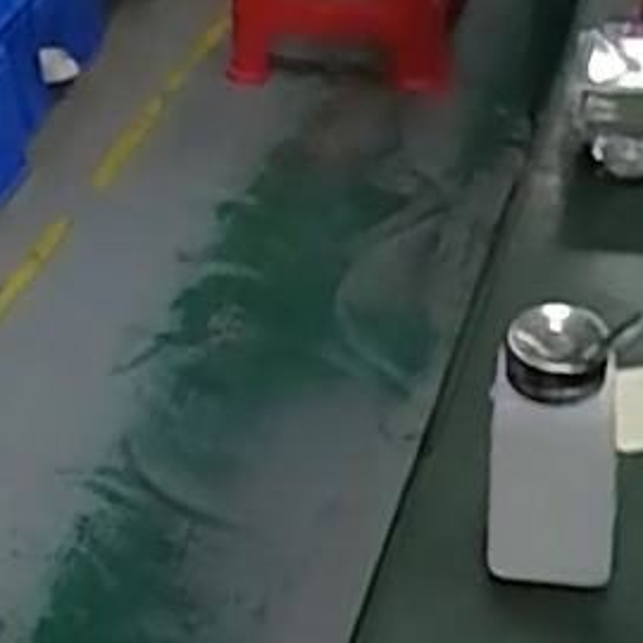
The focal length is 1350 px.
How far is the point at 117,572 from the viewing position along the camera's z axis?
157.4cm

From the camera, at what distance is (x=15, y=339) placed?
1992 mm

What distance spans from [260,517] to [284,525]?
37 mm

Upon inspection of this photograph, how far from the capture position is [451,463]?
657mm

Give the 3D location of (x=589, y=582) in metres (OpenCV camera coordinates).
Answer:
(0.115, 0.111, 0.583)

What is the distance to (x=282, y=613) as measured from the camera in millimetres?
1492

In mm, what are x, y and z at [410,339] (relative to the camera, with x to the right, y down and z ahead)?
(119, 23, 1792)

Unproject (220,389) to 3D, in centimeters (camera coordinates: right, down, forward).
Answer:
(-13.6, 9.1, 182.0)

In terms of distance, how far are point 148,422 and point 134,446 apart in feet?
0.183

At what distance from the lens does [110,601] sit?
1545mm

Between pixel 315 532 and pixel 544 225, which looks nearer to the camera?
pixel 544 225

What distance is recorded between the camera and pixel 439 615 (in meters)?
0.600

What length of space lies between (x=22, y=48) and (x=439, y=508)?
1784mm

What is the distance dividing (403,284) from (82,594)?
0.664 m

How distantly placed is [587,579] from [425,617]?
73 millimetres

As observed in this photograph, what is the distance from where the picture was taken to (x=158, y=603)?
1.536m

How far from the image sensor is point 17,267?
218.7cm

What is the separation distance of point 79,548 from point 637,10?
0.974 meters

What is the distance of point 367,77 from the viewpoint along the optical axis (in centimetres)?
240.2
